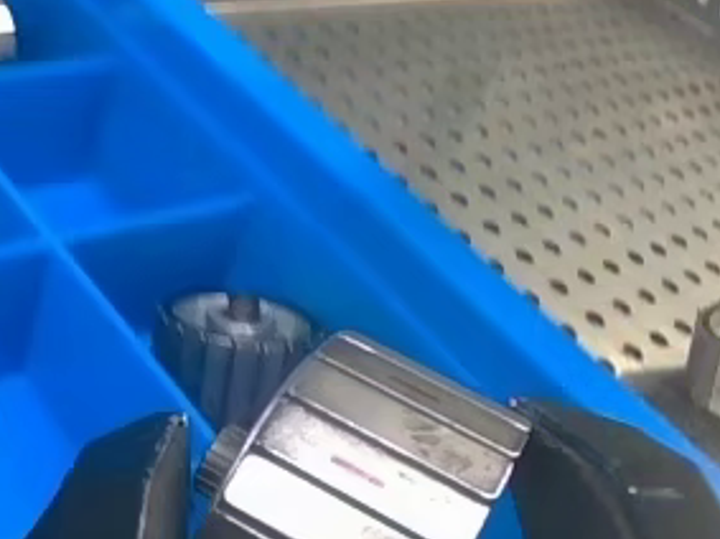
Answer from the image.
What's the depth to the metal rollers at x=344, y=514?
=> 0.082 metres
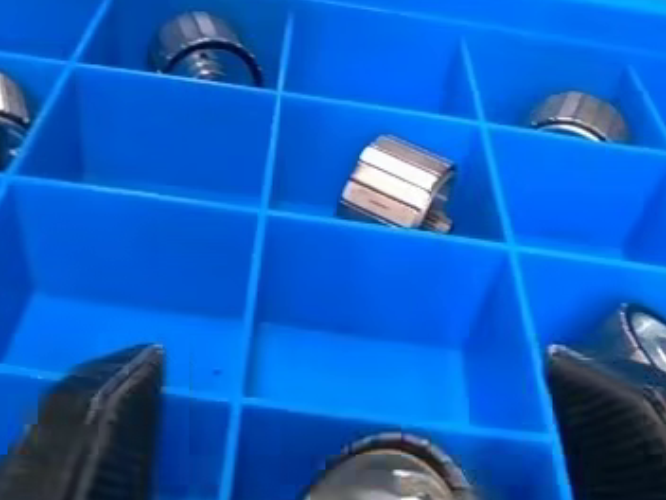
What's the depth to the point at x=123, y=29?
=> 0.223 metres
